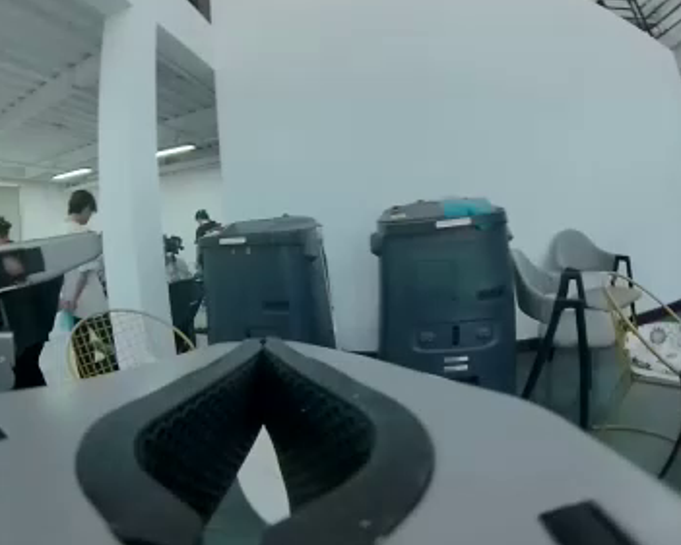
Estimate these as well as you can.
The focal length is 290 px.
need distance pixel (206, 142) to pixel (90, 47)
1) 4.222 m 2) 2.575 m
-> 2
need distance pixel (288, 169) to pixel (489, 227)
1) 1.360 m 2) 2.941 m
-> 1
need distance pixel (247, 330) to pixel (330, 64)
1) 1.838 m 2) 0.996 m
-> 1
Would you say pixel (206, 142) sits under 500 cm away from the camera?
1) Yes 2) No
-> 1
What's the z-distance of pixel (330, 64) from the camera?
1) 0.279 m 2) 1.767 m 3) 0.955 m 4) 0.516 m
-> 2
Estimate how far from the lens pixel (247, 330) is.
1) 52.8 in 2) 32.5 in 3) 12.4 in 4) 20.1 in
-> 1
